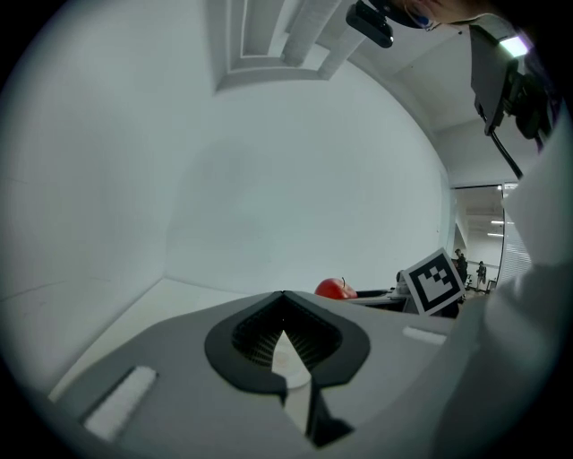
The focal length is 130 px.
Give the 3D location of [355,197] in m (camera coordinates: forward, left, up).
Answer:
(0.627, -0.349, 0.155)

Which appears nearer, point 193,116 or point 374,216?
point 193,116

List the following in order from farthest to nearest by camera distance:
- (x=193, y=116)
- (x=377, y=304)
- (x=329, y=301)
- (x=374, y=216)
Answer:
(x=374, y=216) → (x=193, y=116) → (x=377, y=304) → (x=329, y=301)

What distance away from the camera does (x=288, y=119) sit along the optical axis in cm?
51.0

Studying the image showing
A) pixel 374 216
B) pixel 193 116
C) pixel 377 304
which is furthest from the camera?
pixel 374 216

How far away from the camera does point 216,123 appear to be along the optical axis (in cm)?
42.8

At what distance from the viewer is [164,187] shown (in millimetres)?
392

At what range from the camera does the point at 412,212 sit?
0.812 m

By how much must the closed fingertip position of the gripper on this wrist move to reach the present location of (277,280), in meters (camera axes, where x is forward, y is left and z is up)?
(0.427, 0.047, -0.161)

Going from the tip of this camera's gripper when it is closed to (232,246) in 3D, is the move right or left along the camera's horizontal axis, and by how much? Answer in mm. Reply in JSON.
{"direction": "left", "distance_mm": 210}

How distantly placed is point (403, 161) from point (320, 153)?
761 millimetres

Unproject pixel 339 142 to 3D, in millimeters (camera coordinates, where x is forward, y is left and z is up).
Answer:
(588, -268, 431)

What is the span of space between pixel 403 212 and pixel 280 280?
0.930 metres

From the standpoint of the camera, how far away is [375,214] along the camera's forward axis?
0.677 meters

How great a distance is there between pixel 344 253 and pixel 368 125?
79.8 centimetres

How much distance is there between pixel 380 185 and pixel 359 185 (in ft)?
0.620

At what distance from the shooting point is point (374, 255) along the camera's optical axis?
69.3cm

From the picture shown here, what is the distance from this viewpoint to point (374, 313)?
65 millimetres

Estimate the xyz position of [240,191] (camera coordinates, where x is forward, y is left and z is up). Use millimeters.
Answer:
(478, 171, 138)

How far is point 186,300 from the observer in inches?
13.75

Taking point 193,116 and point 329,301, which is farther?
point 193,116

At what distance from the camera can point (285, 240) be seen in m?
0.537

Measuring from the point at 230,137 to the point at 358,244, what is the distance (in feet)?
2.512

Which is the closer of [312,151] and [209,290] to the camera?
[209,290]

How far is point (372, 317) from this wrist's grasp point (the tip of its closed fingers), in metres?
0.064

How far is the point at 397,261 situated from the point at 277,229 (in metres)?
0.888

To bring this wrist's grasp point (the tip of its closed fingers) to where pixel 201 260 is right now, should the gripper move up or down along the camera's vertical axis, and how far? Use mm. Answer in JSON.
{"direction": "down", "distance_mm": 67}
